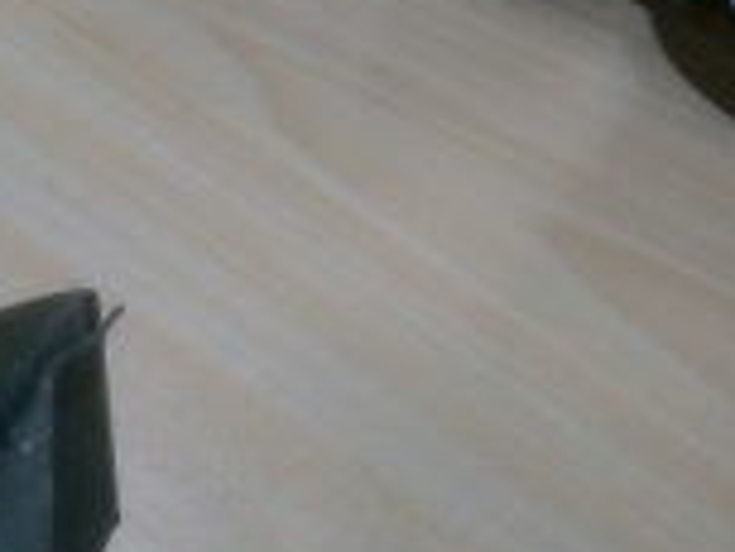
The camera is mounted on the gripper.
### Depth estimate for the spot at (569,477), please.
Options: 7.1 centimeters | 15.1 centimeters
15.1 centimeters

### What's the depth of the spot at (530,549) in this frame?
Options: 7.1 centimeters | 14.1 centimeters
14.1 centimeters

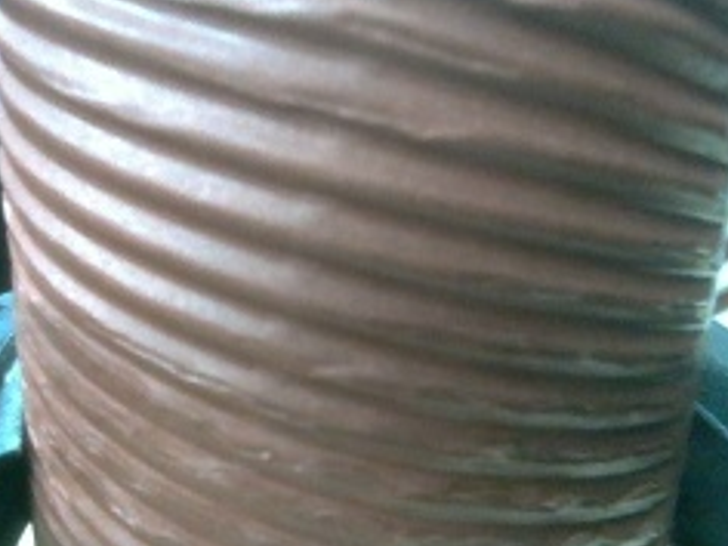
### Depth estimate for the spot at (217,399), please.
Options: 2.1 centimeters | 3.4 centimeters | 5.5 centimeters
5.5 centimeters

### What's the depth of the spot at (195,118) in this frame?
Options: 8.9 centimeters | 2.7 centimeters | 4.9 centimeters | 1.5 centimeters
4.9 centimeters

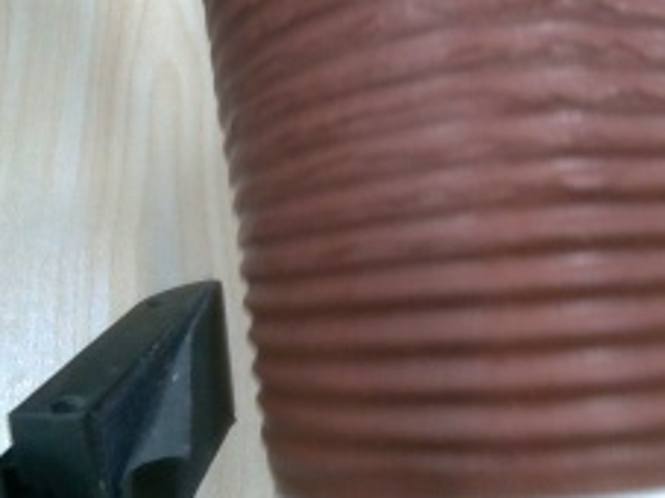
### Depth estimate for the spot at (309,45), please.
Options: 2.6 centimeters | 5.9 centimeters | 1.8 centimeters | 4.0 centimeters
5.9 centimeters

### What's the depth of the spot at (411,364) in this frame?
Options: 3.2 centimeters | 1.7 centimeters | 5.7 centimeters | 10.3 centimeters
5.7 centimeters

